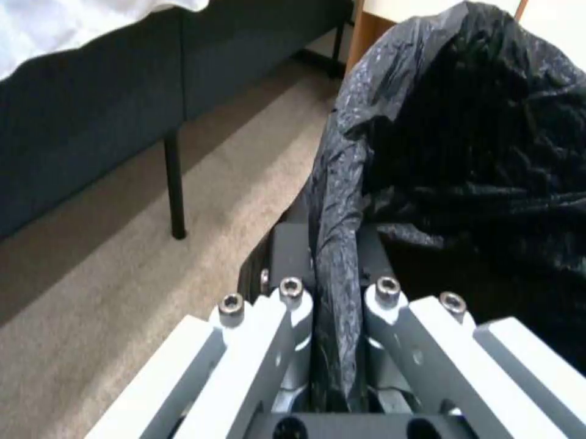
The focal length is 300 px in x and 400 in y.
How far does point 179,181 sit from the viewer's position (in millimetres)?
540

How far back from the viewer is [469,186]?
0.18 metres

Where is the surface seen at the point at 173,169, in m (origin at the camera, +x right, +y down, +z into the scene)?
(-0.209, -0.066, 0.523)

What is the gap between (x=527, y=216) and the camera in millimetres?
174

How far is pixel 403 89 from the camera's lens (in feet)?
0.44

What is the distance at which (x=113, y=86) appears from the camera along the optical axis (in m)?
0.34

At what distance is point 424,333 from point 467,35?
12.8 centimetres

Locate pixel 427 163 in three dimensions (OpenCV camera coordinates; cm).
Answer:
(8.2, -2.5, 18.1)

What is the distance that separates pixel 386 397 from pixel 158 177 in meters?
0.70

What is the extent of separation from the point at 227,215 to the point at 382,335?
0.59 m

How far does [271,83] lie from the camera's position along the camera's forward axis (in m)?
1.15

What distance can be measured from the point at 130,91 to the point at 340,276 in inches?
14.20

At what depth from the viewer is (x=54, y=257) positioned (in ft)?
1.68

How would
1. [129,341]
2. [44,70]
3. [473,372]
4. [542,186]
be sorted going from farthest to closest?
[129,341] > [44,70] > [542,186] > [473,372]

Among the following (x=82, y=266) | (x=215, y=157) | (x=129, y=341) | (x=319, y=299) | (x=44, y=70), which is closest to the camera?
(x=319, y=299)

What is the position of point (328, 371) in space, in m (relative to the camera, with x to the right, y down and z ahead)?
(0.011, 0.036, 0.092)

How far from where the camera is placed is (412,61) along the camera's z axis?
13.4 cm

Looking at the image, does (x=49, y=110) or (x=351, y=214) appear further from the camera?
(x=49, y=110)

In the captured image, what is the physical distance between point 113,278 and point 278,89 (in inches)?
31.31

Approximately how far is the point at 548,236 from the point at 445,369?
0.517ft

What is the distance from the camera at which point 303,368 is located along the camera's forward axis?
95 millimetres

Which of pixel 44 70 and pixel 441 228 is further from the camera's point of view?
pixel 44 70

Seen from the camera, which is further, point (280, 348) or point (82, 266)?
point (82, 266)
